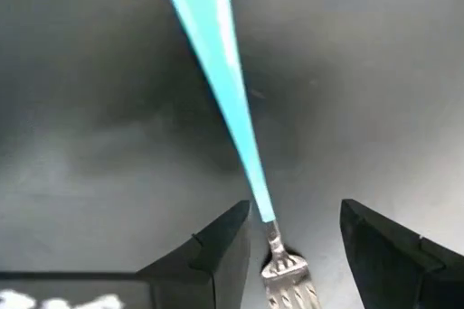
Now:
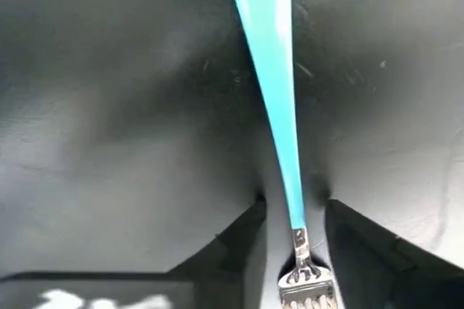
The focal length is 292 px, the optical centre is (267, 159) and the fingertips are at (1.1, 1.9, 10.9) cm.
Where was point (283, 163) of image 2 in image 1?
[248, 168]
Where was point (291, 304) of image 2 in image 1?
[274, 291]
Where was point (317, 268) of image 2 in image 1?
[293, 258]
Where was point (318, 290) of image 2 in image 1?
[296, 276]
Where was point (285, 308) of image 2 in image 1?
[269, 295]
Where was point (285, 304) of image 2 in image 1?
[269, 291]
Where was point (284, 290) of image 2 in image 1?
[267, 279]
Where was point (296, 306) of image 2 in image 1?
[279, 292]
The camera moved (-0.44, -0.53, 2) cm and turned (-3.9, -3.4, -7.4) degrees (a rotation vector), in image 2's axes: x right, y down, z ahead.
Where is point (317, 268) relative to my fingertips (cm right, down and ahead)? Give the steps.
Match in image 1: (293, 258)
Lens distortion: small
Without the rotation = (293, 258) rotated by (3.9, 3.4, 7.4) degrees = (298, 240)
Disparity in y = 240 − 268 = -28 px
Pixels from centre = 240 − 159 = 81 px
Depth = (focal length × move down − pixels from centre × move ahead) ÷ disparity = (292 × (-0.53) − 81 × 2) ÷ (-28) = (-154.76 − 162) ÷ (-28) = -316.76 ÷ (-28) = 11.3 cm
Right of the camera = (x − centre x) × depth ÷ focal length = (317 − 267) × 11.3 ÷ 292 = 1.9 cm
Down from the camera = (y − centre y) × depth ÷ focal length = (268 − 159) × 11.3 ÷ 292 = 4.2 cm
Offset = (right, down, depth) − fingertips = (1.9, 4.2, 11.3) − (1.1, 1.9, 10.9) = (0.8, 2.3, 0.4) cm
Would closing now pinch that exact spot? no
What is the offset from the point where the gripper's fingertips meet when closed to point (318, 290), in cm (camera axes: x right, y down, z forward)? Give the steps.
Match in image 1: (296, 276)
Lens distortion: small
Without the rotation = (296, 276) rotated by (3.9, 3.4, 7.4) degrees = (299, 258)
Disparity in y = 258 − 290 = -32 px
Pixels from centre = 258 − 159 = 99 px
Depth = (focal length × move down − pixels from centre × move ahead) ÷ disparity = (292 × (-0.53) − 99 × 2) ÷ (-32) = (-154.76 − 198) ÷ (-32) = -352.76 ÷ (-32) = 11.0 cm
Right of the camera = (x − centre x) × depth ÷ focal length = (318 − 267) × 11.0 ÷ 292 = 1.9 cm
Down from the camera = (y − centre y) × depth ÷ focal length = (290 − 159) × 11.0 ÷ 292 = 4.9 cm
Offset = (right, down, depth) − fingertips = (1.9, 4.9, 11.0) − (1.1, 1.9, 10.9) = (0.8, 3.0, 0.1) cm
Would closing now pinch that exact spot? no
